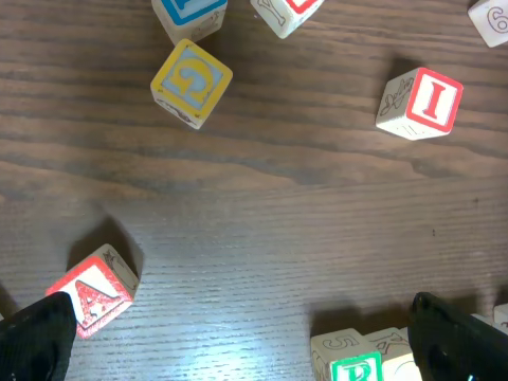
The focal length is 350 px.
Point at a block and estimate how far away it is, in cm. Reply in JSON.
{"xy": [192, 79], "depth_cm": 16.6}
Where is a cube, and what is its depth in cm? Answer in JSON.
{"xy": [422, 94], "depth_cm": 18.8}
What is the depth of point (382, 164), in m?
0.218
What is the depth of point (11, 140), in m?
0.181
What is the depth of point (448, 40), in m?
0.223
